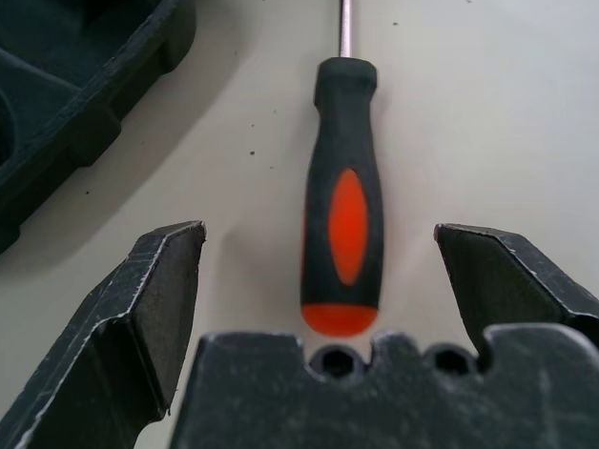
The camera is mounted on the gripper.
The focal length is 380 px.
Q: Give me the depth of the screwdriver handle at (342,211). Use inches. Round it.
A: It's about 4 inches away.
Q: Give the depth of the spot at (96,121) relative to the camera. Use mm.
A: The camera is 110 millimeters from the spot at (96,121).
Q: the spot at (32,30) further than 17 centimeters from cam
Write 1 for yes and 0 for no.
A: 0
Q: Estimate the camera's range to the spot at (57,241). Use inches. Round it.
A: The spot at (57,241) sits about 5 inches away.
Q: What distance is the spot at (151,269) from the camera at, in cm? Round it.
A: Roughly 7 centimeters.
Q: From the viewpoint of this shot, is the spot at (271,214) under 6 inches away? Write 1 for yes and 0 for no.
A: 1
